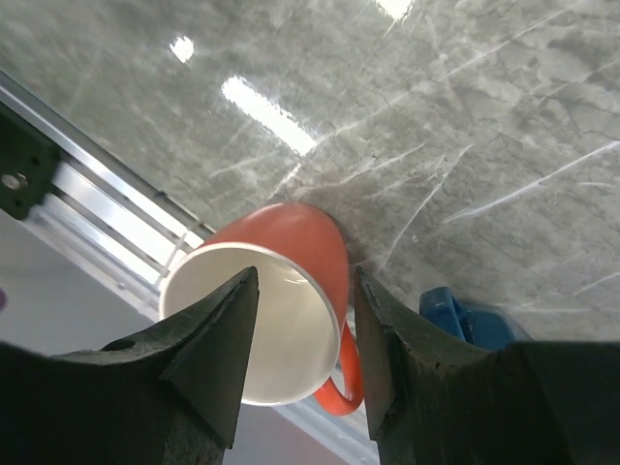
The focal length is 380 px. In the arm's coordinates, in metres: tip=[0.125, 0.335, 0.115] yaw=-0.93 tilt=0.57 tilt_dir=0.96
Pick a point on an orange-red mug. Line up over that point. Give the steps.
Orange-red mug: pixel (292, 241)
Spot straight below the gripper: (309, 268)
Gap right in the picture ~ -0.010 m
Gap up in the picture ~ 0.008 m
Picture right, in the arm's axes = (cos(yaw), sin(yaw)) = (cos(-0.93), sin(-0.93)) = (0.598, -0.802)
Picture up, in the arm's axes = (-sin(yaw), cos(yaw)) = (0.802, 0.598)
Move = gap right * picture right + gap up * picture up = -0.010 * (0.598, -0.802) + 0.008 * (0.802, 0.598) = (0.000, 0.013) m
New position = tip + move = (0.125, 0.335) + (0.000, 0.013) = (0.125, 0.348) m
Length of the move = sqrt(0.000**2 + 0.013**2) = 0.013 m
Lined up before moving (within 0.02 m)? 0.013 < 0.02, so yes
